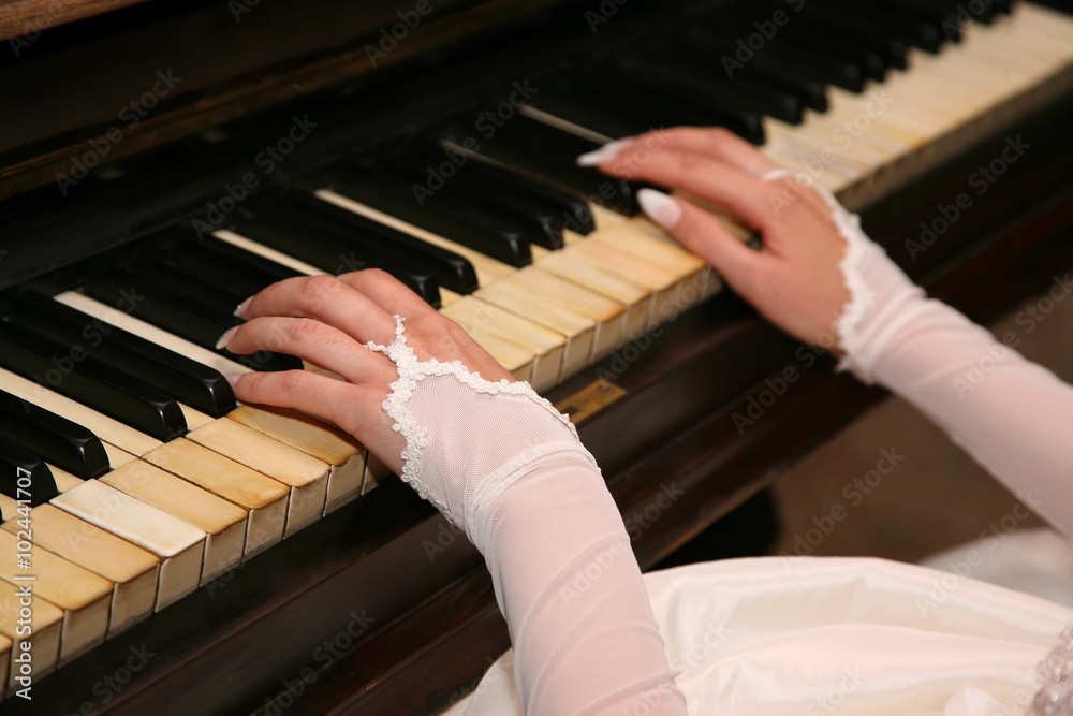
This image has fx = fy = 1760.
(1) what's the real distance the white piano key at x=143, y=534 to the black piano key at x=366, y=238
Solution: 19.6 centimeters
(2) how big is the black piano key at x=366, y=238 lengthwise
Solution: 9.5 centimeters
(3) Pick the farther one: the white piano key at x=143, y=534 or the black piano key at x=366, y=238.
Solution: the black piano key
